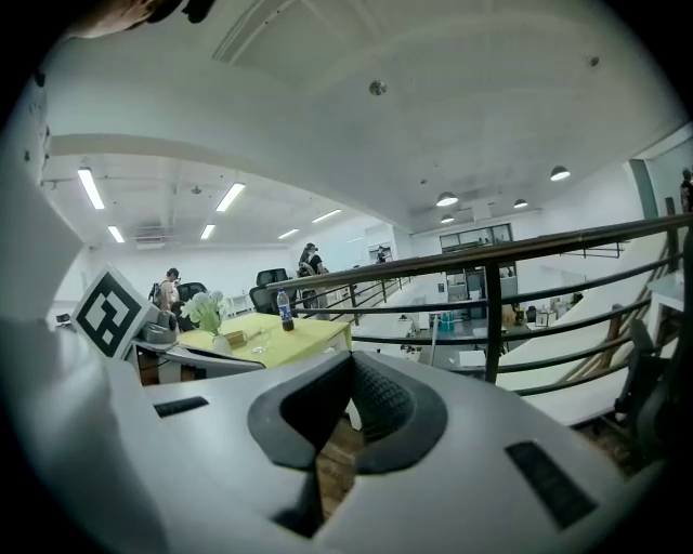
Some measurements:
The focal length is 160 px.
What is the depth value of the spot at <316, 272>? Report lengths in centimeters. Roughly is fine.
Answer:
About 286 cm.
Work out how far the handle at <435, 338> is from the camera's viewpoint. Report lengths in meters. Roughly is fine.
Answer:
Roughly 0.72 m.
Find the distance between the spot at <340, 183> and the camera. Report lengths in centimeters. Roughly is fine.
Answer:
248 cm or so.
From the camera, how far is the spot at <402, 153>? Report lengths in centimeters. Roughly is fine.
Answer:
Approximately 313 cm.
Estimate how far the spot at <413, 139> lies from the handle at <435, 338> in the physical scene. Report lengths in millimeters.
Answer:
Around 3793 mm.
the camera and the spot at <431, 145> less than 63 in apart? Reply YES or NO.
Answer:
NO
